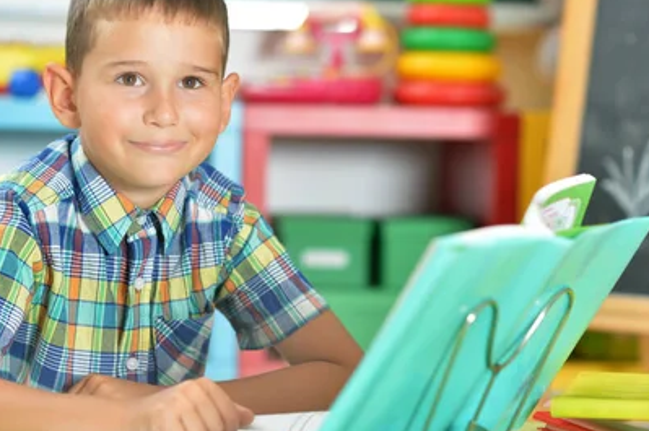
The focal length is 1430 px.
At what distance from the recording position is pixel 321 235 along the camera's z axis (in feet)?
10.0

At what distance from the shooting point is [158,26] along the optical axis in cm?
130

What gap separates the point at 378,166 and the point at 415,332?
2800 mm

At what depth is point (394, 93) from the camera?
3246 millimetres

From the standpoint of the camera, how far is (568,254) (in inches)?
32.8

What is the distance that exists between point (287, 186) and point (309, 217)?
0.45 m

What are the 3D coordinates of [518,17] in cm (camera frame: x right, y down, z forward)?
(47, -48, 347)

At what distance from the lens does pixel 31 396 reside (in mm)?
1013

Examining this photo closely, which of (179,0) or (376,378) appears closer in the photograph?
(376,378)

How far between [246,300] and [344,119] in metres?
1.63

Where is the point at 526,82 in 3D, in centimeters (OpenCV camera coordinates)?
(50, -33, 355)

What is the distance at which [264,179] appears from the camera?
301 cm

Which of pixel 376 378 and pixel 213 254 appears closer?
pixel 376 378

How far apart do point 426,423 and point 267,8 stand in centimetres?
261

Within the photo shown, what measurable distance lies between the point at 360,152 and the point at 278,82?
53cm

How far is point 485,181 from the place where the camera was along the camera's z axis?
10.5 ft

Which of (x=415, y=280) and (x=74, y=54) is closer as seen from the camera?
(x=415, y=280)

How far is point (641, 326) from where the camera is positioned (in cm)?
275

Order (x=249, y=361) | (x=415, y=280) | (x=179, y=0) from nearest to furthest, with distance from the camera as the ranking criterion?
(x=415, y=280) → (x=179, y=0) → (x=249, y=361)

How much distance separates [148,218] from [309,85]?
67.0 inches

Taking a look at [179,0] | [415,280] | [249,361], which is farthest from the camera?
[249,361]

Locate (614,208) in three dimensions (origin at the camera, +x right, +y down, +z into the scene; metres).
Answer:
(0.57, -0.01, 2.81)

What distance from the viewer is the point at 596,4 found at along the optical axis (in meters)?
2.89
